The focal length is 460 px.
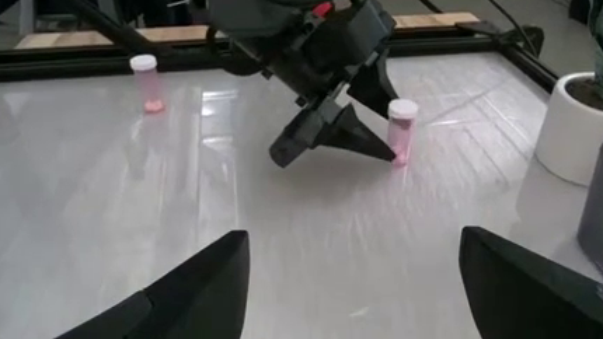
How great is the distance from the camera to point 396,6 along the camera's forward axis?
3186 millimetres

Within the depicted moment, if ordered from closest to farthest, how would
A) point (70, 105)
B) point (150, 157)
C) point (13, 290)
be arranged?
point (13, 290)
point (150, 157)
point (70, 105)

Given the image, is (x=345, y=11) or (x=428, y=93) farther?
(x=428, y=93)

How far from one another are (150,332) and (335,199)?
0.344 metres

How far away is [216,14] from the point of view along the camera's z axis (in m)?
0.318

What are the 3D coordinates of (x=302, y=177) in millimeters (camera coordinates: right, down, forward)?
(1, 7, 429)

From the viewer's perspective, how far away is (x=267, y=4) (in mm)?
322

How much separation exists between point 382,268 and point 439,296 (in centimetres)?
4.5

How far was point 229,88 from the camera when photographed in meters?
0.580

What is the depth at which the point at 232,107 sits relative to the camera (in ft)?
1.779

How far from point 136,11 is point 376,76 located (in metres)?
1.459

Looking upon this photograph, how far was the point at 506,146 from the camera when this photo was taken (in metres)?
0.465

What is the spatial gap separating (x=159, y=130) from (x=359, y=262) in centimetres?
27.5

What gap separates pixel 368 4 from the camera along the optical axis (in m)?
0.359

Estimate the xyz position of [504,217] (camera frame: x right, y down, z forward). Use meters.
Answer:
(0.171, 0.041, 0.378)

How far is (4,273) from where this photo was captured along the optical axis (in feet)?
1.120

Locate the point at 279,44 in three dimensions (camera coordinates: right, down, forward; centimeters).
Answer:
(-1.7, -10.2, 37.5)

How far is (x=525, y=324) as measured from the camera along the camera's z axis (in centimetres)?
7.9

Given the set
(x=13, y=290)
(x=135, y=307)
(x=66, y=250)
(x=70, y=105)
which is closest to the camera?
(x=135, y=307)

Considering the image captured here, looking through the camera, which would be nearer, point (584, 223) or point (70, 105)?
point (584, 223)

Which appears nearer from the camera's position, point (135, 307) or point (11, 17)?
point (135, 307)

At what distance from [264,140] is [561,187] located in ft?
0.951

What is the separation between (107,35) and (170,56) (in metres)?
0.079
